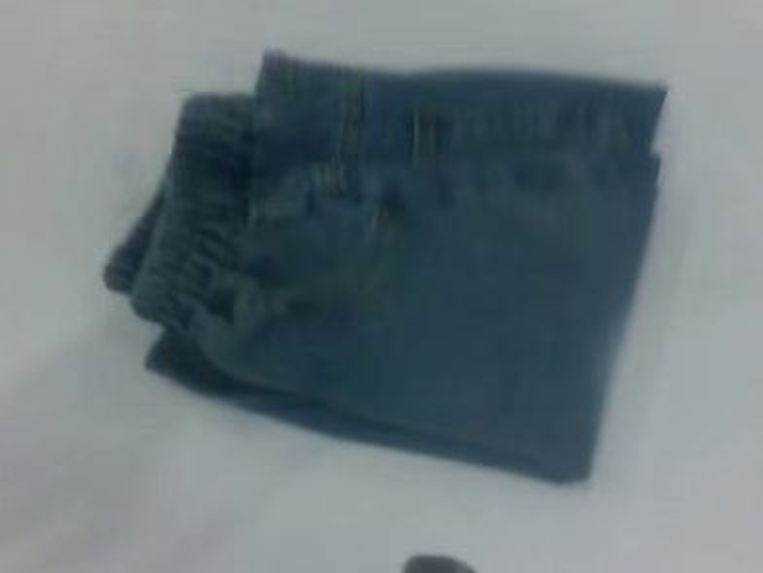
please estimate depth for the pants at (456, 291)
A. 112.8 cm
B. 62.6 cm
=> B.
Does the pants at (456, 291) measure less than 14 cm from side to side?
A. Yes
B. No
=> B.
